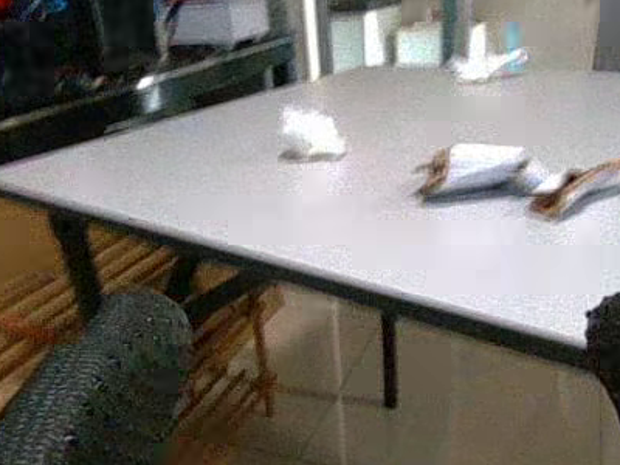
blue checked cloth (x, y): not visible
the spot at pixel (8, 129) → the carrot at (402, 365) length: not in this picture
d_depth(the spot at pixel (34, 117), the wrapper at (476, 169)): 608 mm
